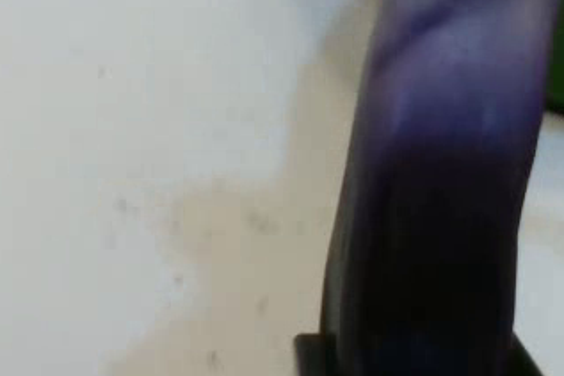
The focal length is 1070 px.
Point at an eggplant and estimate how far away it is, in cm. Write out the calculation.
Pixel: (418, 296)
Opposite edges: (347, 157), (529, 173)
Apparent size = √((529 - 347)² + (173 - 157)²) = 183 px
Physical size ≈ 2.7 cm
Distance from the camera = focal length × physical size / apparent size = 1070 × 2.7 / 183 = 15.8 cm
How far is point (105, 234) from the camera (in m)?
0.399
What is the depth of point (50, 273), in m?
0.403
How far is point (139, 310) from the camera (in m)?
0.393
